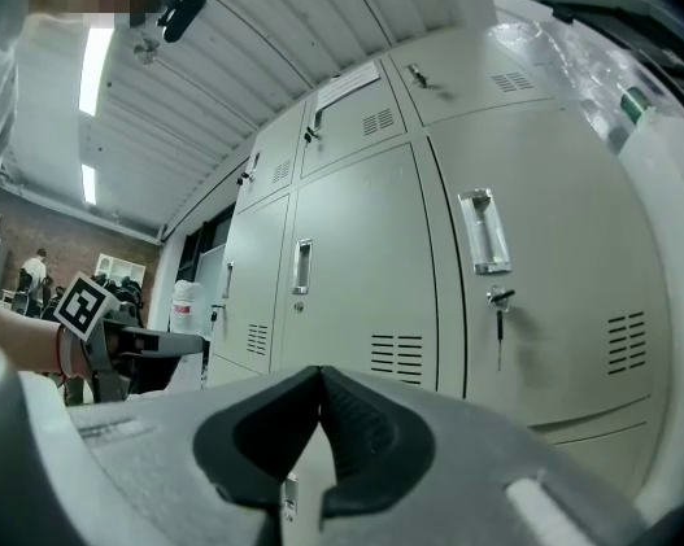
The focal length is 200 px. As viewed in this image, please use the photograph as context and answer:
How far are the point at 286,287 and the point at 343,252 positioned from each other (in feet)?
0.458

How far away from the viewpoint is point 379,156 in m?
0.340

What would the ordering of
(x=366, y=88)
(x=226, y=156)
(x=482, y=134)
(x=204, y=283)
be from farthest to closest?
1. (x=204, y=283)
2. (x=226, y=156)
3. (x=366, y=88)
4. (x=482, y=134)

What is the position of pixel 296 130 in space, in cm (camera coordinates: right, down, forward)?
(-13.8, -46.5, 54.0)

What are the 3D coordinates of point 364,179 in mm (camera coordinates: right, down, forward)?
(43, -173, 346)

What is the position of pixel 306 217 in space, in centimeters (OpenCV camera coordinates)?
(-7.3, -11.8, 40.0)

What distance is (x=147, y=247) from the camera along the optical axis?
3.335 meters

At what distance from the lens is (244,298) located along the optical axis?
448 mm

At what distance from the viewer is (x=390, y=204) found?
12.03 inches

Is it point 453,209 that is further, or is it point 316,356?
point 316,356

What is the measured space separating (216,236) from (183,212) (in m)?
0.897

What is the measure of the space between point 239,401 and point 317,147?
543 mm

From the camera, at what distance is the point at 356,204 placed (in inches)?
13.41

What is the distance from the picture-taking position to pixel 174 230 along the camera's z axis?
315.1cm

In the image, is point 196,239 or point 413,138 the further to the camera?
point 196,239

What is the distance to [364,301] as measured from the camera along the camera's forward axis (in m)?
0.289

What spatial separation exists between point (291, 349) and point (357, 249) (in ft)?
0.697

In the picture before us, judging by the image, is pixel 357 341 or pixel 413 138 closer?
pixel 357 341

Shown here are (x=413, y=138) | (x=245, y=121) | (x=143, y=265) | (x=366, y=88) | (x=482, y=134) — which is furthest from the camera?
(x=143, y=265)

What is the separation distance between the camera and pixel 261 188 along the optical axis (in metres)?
0.549

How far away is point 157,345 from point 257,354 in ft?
0.746

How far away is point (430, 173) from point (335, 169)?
0.658ft

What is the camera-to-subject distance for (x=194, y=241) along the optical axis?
327.5 cm
